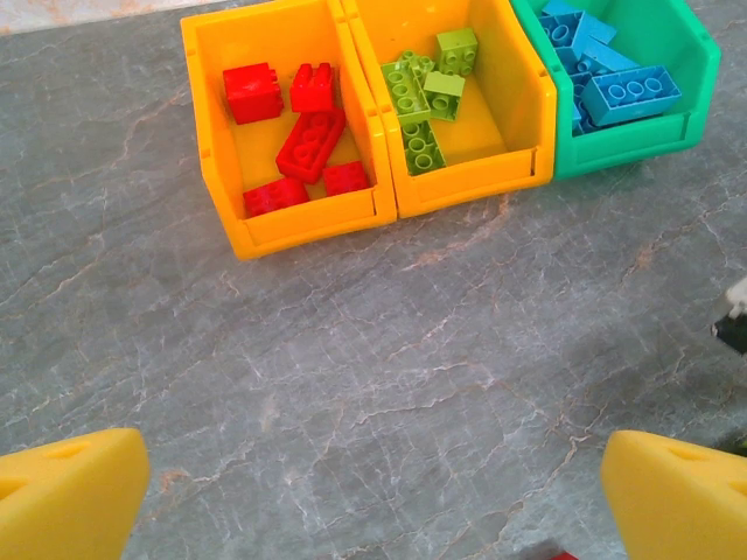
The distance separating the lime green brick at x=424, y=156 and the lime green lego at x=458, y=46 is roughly 4.3 inches.
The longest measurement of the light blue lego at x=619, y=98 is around 2.7 inches.
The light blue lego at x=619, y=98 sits 13.4 inches from the camera.
